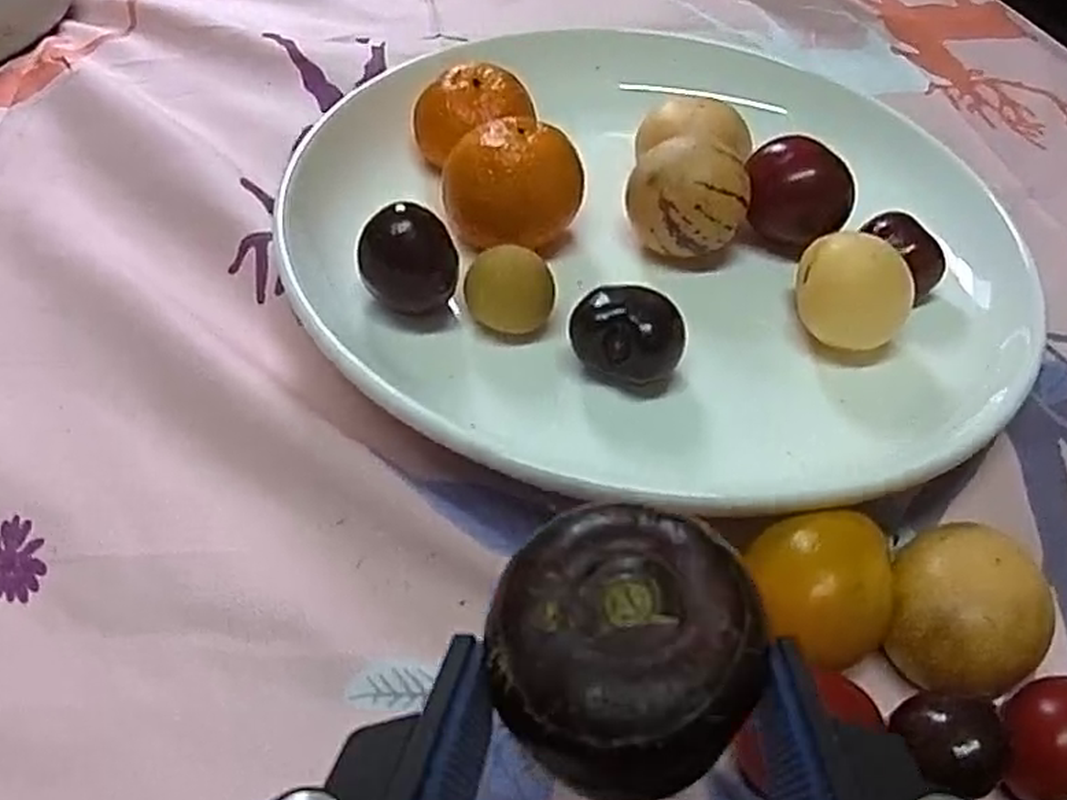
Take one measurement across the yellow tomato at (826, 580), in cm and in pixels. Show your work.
Physical size ≈ 3.6 cm
Edge pixels: (802, 515), (856, 662)
Apparent size = √((856 - 802)² + (662 - 515)²) = 157 px
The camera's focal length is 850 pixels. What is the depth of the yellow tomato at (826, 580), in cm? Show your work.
Depth = focal length · physical size / apparent size = 850 · 3.6 / 157 = 19.5 cm
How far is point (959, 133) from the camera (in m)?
0.39
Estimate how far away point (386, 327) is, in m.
0.24
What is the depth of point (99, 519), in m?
0.20
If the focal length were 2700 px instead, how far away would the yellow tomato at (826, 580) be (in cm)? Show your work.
Depth = focal length · physical size / apparent size = 2700 · 3.6 / 157 = 61.9 cm
